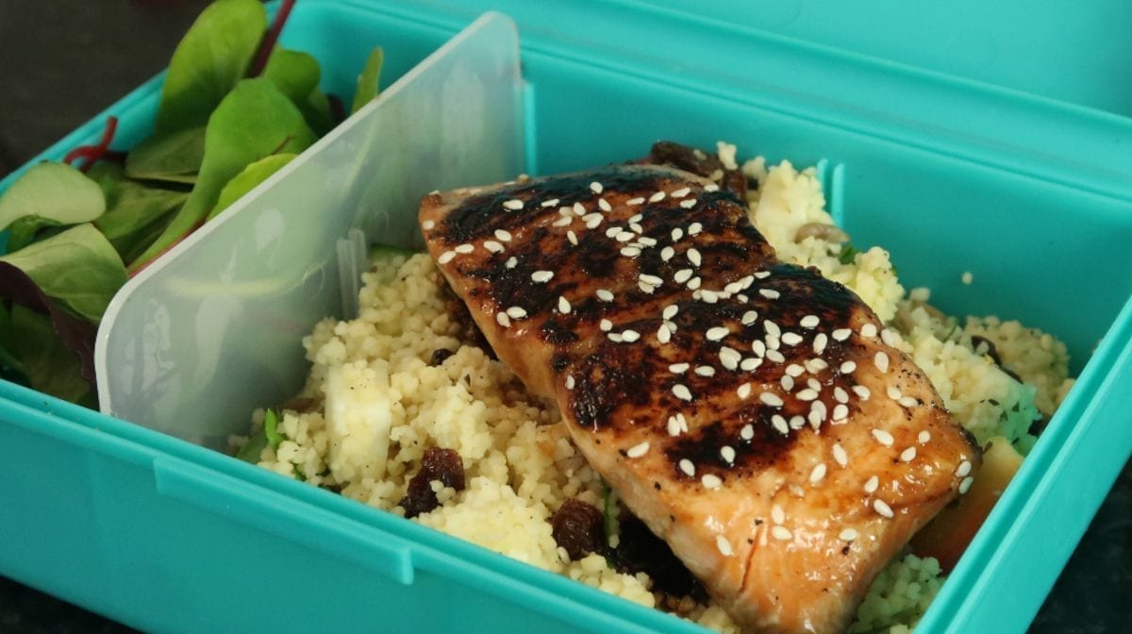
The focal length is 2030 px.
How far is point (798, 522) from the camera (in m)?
0.340
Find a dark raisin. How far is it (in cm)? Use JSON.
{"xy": [428, 474], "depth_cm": 36.4}
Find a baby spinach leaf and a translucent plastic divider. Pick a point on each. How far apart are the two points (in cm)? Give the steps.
Baby spinach leaf: pixel (234, 152), depth ≈ 41.7 cm
Translucent plastic divider: pixel (292, 248), depth ≈ 40.5 cm
Offset across the image ≈ 2.4 cm
Depth offset = 41.7 - 40.5 = 1.2 cm
Distance = √(offset across the image² + depth offset²) = √(2.4² + 1.2²) = 2.7 cm
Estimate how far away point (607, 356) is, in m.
0.360
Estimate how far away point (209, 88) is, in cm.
44.2
